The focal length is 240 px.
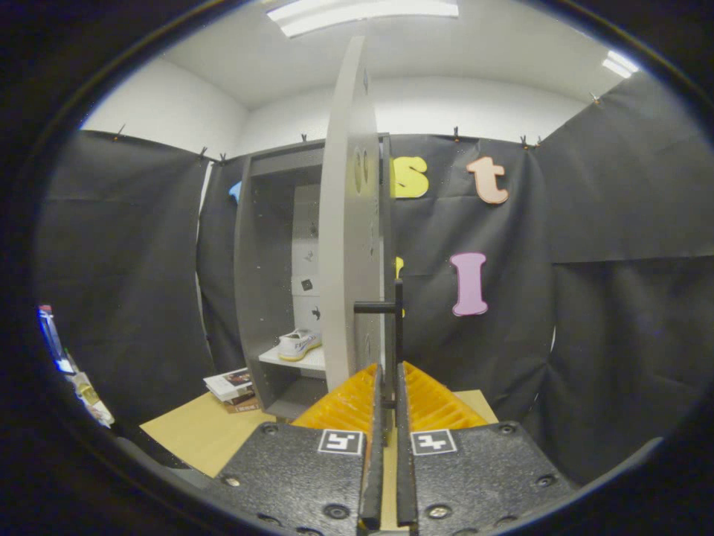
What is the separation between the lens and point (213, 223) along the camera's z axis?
0.869 metres

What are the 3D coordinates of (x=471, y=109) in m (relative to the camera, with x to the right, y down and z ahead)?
(0.596, -1.023, 0.922)

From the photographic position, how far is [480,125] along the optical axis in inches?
35.41

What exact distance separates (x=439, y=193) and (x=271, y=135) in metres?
1.057

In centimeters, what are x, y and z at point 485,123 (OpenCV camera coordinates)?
(63.9, -88.9, 89.4)

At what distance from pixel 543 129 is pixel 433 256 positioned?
116.0 cm

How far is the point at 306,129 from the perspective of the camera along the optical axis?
1.038 m

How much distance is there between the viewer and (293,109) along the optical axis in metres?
1.115

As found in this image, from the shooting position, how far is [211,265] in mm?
871

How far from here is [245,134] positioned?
117.4 cm

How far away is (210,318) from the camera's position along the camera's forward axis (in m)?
0.877

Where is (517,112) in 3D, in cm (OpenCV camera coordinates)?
(87.5, -105.7, 83.4)

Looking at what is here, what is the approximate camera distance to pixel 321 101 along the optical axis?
1.074m

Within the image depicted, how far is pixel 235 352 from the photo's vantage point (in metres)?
0.849
